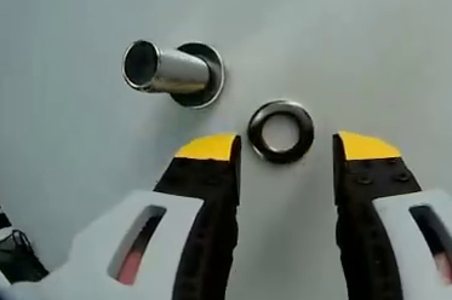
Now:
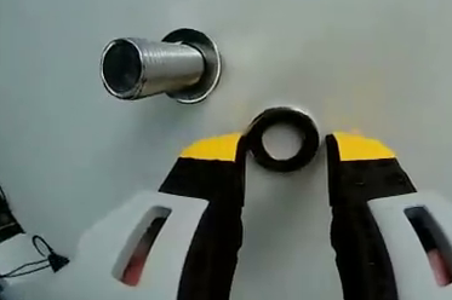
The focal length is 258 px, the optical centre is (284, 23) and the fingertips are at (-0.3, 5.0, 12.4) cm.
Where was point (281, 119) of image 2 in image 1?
[278, 111]
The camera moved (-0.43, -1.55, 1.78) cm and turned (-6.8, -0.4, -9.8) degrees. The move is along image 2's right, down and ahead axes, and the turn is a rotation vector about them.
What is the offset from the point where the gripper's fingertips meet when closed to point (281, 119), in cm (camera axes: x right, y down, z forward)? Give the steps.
In image 1: (278, 111)
Lens distortion: small
With the camera's turn undone = (278, 111) rotated by (6.8, 0.4, 9.8) degrees = (268, 76)
Shift in y = 76 - 119 = -43 px
Pixels from centre = 76 - 23 = 53 px
Depth = (focal length · move down - pixels from centre · move ahead) / shift = (258 · (-1.55) - 53 · 1.78) / (-43) = (-399.9 - 94.34) / (-43) = -494.24 / (-43) = 11.5 cm
Right of the camera ≈ -0.1 cm
Down from the camera ≈ 4.5 cm
From the fingertips = (right, down, depth) - fingertips = (-0.1, 4.5, 11.5) - (-0.3, 5.0, 12.4) = (0.2, -0.5, -0.9) cm
Would closing now pinch that exact spot? yes
